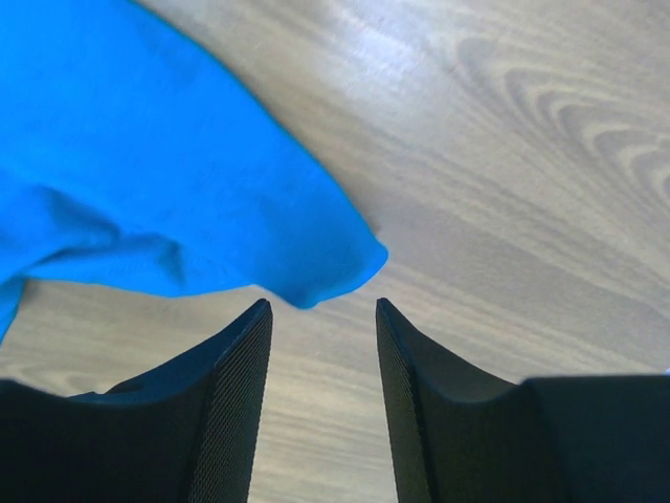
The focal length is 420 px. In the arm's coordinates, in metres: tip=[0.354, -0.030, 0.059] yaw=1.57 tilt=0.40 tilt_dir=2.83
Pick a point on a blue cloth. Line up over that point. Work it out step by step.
Blue cloth: at (152, 180)
Where the gripper would land: (314, 259)
Error right in the image ≈ -0.060 m
Error up in the image ≈ 0.039 m
Image right, in the arm's axes = (cos(yaw), sin(yaw)) = (cos(1.57), sin(1.57)) = (0.001, 1.000)
Image up, in the arm's axes = (-sin(yaw), cos(yaw)) = (-1.000, 0.001)
Move = error right × image right + error up × image up = -0.060 × (0.001, 1.000) + 0.039 × (-1.000, 0.001) = (-0.039, -0.060) m
New position = tip + move = (0.354, -0.030) + (-0.039, -0.060) = (0.315, -0.090) m
Length of the move = √((-0.039)² + (-0.060)²) = 0.072 m
Lined up already (within 0.02 m)? 0.072 ≥ 0.02, so no
